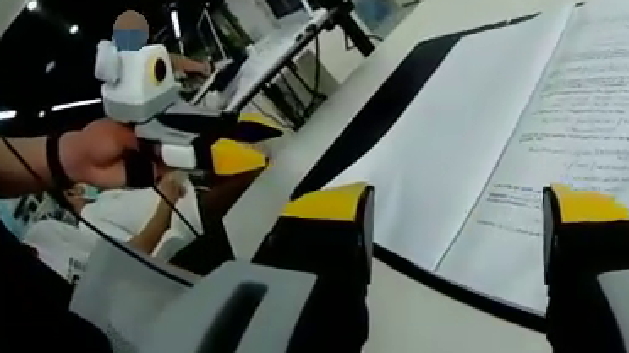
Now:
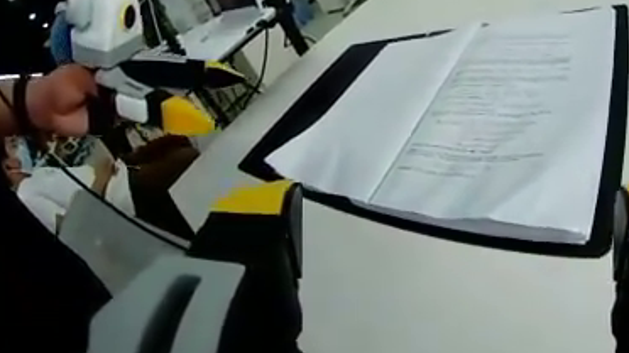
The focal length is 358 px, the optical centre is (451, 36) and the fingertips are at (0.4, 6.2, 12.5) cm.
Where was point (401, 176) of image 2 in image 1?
[483, 233]
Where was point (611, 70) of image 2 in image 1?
out of view
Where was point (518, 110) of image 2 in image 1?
out of view
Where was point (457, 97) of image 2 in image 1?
[555, 110]
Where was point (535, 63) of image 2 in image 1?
out of view
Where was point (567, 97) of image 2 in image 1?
out of view
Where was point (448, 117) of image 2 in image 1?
[546, 141]
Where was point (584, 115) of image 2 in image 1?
out of view
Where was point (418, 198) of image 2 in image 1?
[507, 270]
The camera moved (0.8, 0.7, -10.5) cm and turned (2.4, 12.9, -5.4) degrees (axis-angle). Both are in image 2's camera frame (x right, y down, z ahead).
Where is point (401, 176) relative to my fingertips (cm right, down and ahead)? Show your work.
In image 1: (483, 233)
Lens distortion: too large to triangulate
Depth by eye ≈ 30.0 cm
Right of the camera ≈ -4.5 cm
Down from the camera ≈ 12.5 cm
Offset = (right, down, depth) - fingertips = (-4.5, 12.5, 30.0) - (0.4, 6.2, 12.5) = (-4.9, 6.3, 17.5) cm
Is that point where the fingertips would close? no
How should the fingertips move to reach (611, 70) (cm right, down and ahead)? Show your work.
In image 1: out of view, so can't triangulate
Depth by eye ≈ 31.8 cm
Right of the camera ≈ 15.3 cm
Down from the camera ≈ 3.2 cm
Offset = (right, down, depth) - fingertips = (15.3, 3.2, 31.8) - (0.4, 6.2, 12.5) = (14.9, -3.0, 19.3) cm
Is that point where the fingertips would close? no
